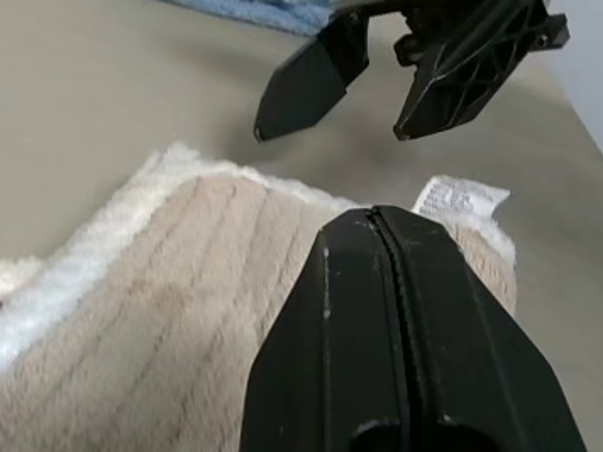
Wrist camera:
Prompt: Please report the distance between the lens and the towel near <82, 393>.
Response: 14.5cm

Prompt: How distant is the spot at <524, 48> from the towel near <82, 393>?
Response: 21.0cm

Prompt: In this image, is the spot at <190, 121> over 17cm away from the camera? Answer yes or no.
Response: yes

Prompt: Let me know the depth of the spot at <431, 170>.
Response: 31.5cm

